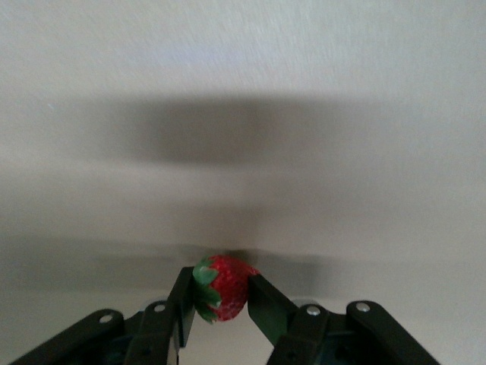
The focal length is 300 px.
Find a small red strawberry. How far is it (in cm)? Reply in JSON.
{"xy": [220, 275], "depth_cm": 13.3}
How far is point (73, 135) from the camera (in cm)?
14.2
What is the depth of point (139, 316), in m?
0.113
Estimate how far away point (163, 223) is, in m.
0.154
